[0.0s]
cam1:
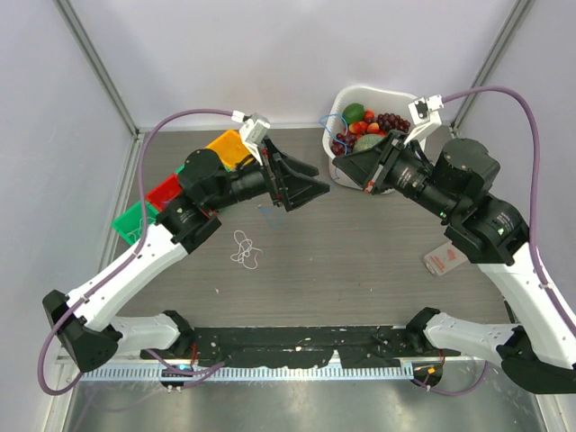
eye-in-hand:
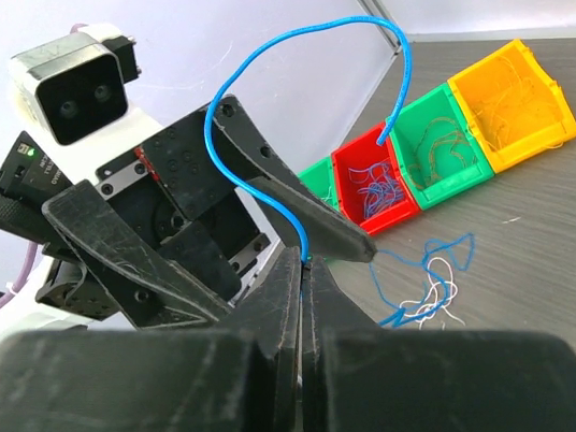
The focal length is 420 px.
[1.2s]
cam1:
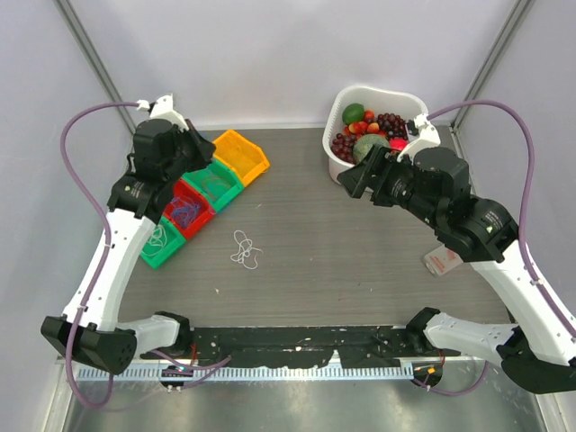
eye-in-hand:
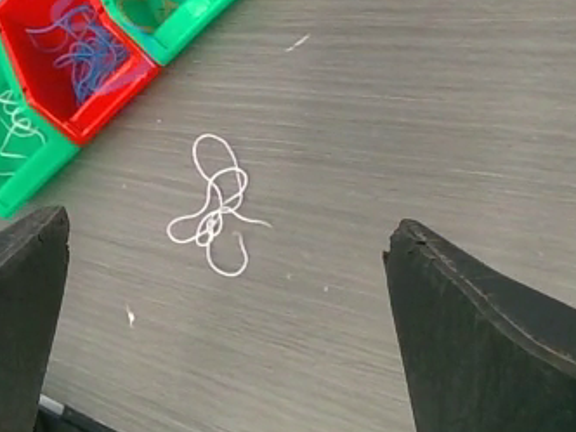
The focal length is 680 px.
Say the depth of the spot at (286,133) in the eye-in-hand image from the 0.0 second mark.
Approximately 92.4 cm.

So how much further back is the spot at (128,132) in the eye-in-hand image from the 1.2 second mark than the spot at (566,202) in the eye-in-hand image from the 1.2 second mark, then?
Approximately 19.5 cm.

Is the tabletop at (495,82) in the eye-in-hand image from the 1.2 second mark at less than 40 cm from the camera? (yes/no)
No.

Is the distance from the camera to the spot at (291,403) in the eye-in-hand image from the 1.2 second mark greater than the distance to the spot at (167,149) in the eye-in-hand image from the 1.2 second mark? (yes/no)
No.

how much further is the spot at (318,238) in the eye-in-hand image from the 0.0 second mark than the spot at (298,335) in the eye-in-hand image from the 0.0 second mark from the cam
Approximately 14.4 cm.

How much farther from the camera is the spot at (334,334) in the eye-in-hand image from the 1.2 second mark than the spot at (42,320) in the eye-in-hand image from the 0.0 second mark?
15.9 cm.

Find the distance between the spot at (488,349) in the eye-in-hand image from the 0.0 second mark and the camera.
Approximately 3.3 cm.

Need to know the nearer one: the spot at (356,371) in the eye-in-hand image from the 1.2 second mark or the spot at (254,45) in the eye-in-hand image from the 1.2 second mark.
The spot at (356,371) in the eye-in-hand image from the 1.2 second mark.

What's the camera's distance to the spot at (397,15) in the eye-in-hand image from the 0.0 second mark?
Approximately 92.5 cm.

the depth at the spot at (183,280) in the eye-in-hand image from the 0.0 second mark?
Approximately 18.9 cm.

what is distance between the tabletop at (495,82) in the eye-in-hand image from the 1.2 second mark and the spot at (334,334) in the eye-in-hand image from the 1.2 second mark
Approximately 22.5 cm.

